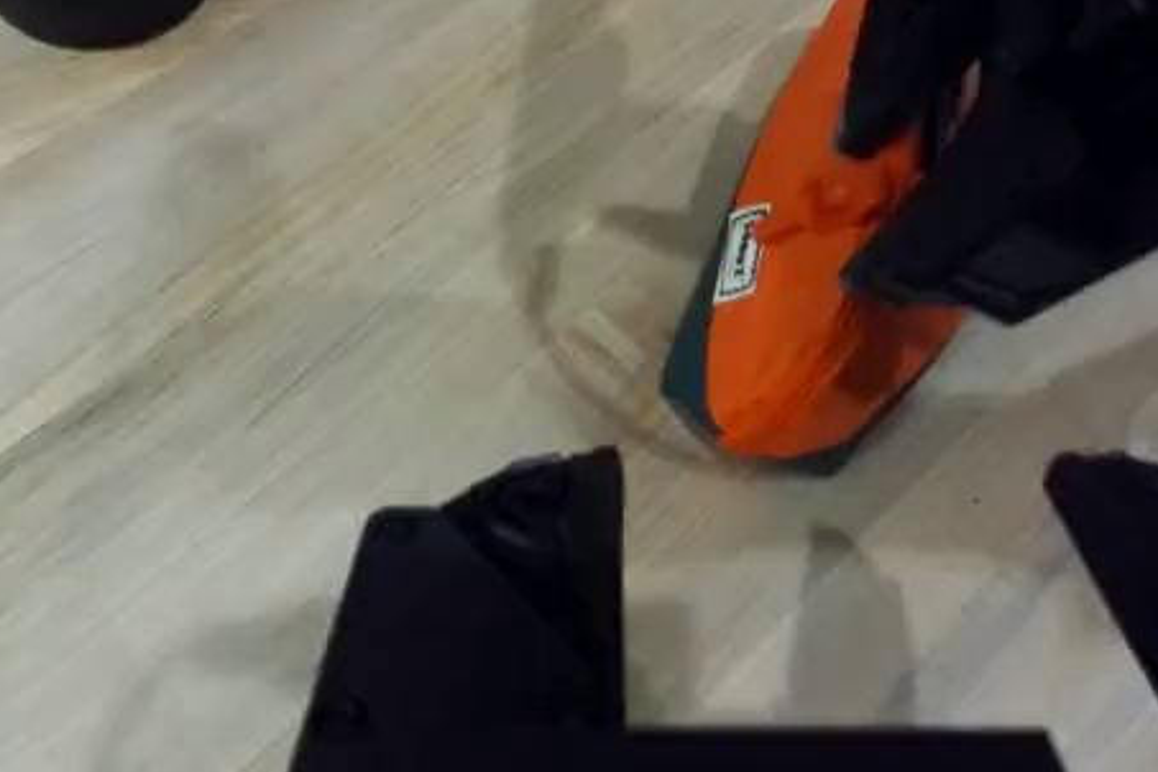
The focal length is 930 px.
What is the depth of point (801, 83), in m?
0.352
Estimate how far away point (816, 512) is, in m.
0.359
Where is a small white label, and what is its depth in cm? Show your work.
Pixel: (740, 264)
Opposite edges: (733, 300), (750, 207)
Size in pixels = √((750 − 733)² + (300 − 207)²) = 95 px
True size ≈ 3.6 cm
Depth = focal length × true size ÷ size in pixels = 930 × 3.6 ÷ 95 = 35.2 cm
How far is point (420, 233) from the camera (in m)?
0.365
